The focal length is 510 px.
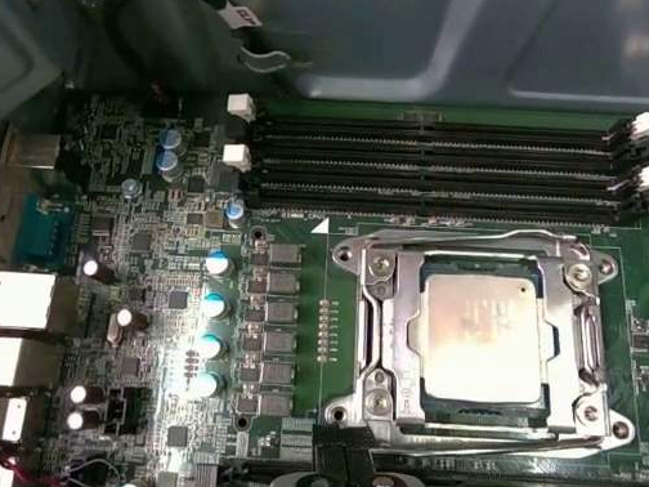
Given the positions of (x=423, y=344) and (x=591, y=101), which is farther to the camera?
(x=591, y=101)

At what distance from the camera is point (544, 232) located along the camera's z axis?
185 millimetres

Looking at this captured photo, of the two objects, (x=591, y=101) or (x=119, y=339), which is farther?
(x=591, y=101)

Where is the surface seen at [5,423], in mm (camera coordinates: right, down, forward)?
(-99, 56, 154)

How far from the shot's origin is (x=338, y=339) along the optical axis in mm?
177

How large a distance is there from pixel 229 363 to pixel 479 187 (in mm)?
111

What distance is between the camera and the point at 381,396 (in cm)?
16.6

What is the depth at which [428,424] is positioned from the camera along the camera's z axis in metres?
0.165

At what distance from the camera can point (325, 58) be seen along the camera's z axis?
18.7cm

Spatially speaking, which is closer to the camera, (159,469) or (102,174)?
(159,469)

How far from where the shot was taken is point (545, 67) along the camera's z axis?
0.594 feet

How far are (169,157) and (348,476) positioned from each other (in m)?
0.126

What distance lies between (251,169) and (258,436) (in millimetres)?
92

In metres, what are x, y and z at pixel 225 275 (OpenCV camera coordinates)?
(-0.035, 0.011, 0.180)

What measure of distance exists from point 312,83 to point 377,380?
11.6 cm

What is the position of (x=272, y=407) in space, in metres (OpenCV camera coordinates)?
(-0.017, 0.053, 0.164)

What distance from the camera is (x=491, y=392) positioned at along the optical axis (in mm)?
166

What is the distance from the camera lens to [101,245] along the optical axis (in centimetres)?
18.5

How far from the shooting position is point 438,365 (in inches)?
6.64

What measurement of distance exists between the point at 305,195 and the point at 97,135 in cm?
8.6
